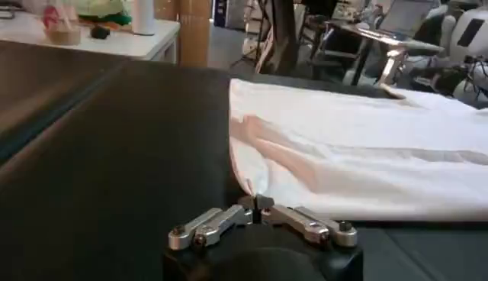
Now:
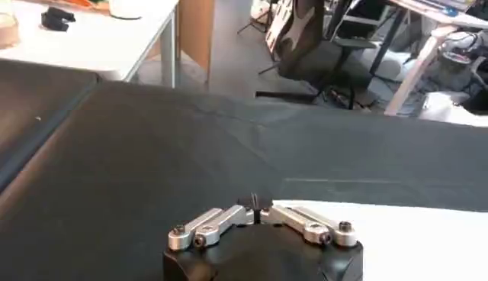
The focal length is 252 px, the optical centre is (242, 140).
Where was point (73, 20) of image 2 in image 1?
[109, 34]
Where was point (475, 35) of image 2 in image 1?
[429, 58]
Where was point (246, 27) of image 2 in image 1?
[238, 61]
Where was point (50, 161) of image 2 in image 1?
[113, 85]
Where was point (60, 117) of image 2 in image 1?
[113, 72]
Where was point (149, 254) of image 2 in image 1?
[170, 113]
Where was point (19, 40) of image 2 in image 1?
[79, 41]
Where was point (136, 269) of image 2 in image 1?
[164, 116]
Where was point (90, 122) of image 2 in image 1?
[131, 74]
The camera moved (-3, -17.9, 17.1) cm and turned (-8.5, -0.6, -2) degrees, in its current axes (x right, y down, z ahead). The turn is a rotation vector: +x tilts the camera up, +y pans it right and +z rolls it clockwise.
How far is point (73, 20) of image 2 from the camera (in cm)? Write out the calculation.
In image 1: (109, 34)
Lens distortion: small
With the camera's turn undone = (109, 34) rotated by (8.5, 0.6, 2) degrees = (107, -18)
Shift in y = -18 − 20 = -38 px
Pixels from centre = -18 − 140 = -158 px
Depth = (focal length × move down − pixels from centre × move ahead) / shift = (252 × (-17.9) − (-158) × 17.1) / (-38) = (-4510.8 − (-2701.8)) / (-38) = -1809 / (-38) = 47.6 cm
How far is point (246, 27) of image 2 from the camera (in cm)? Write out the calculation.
In image 1: (238, 61)
Lens distortion: small
With the camera's turn undone = (238, 61) rotated by (8.5, 0.6, 2) degrees = (244, 18)
Shift in y = 18 − 27 = -9 px, too small to triangulate
Estimated depth ≈ 323.4 cm
